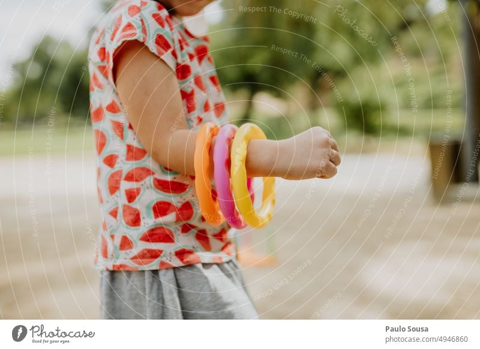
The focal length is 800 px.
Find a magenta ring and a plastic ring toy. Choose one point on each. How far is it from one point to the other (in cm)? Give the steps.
Magenta ring: at (225, 177), depth: about 95.3 cm
Plastic ring toy: at (241, 178), depth: about 94.2 cm
Offset across the image: about 1.9 cm
Depth offset = 95.3 - 94.2 = 1.1 cm
Distance = sqrt(offset across the image^2 + depth offset^2) = sqrt(1.9^2 + 1.1^2) = 2.2 cm
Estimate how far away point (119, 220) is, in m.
1.058
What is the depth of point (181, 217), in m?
1.049
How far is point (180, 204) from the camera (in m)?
1.052
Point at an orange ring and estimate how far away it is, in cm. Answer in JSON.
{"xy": [204, 174], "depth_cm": 95.4}
